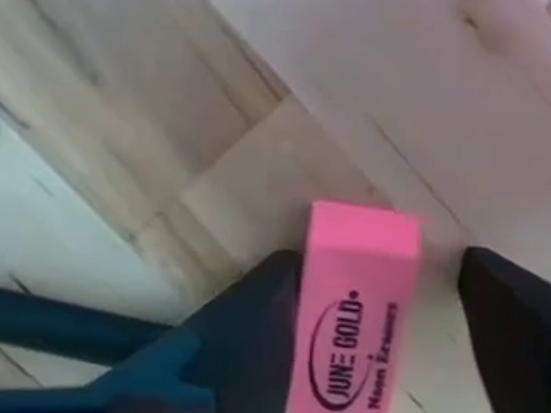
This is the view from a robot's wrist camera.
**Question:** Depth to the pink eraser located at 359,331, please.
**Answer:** Looks like 0.094 m.

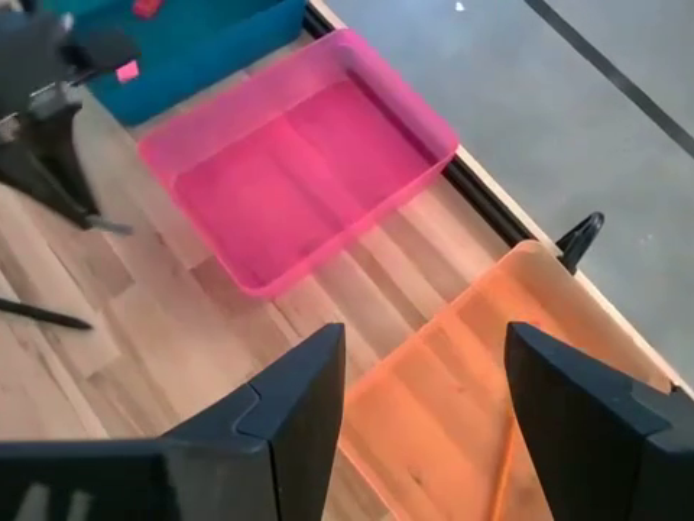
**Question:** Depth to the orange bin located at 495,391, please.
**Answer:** Looks like 0.442 m.

